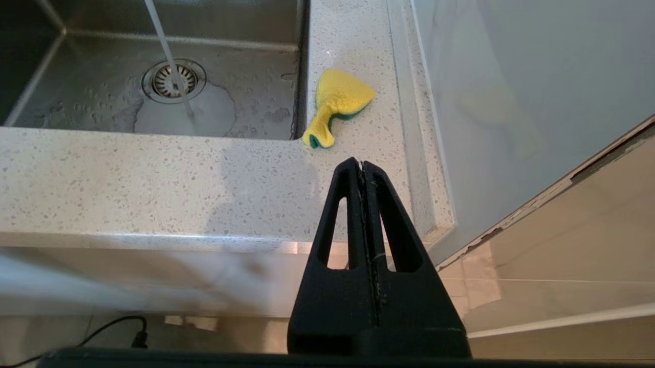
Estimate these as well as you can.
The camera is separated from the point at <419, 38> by 35.7 cm.
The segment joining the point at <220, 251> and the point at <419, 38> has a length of 30.4 cm.
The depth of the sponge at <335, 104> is 33.8 cm.
